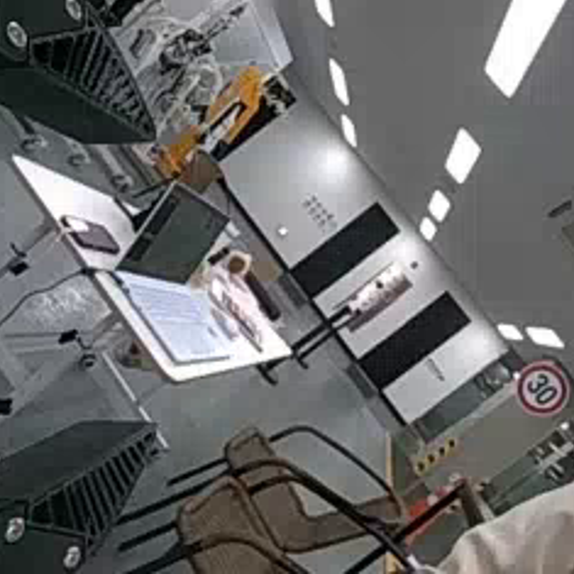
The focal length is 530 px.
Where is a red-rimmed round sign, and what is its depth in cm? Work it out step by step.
Pixel: (543, 384)
Edge pixels: (516, 389), (570, 389)
Apparent size = 570 - 516 = 54 px
Physical size ≈ 46.4 cm
Distance from the camera = focal length * physical size / apparent size = 530 * 46.4 / 54 = 455.4 cm
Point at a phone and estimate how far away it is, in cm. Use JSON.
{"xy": [91, 235], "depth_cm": 114.0}
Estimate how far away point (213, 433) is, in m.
2.861
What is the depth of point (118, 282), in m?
1.098
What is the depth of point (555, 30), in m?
2.834
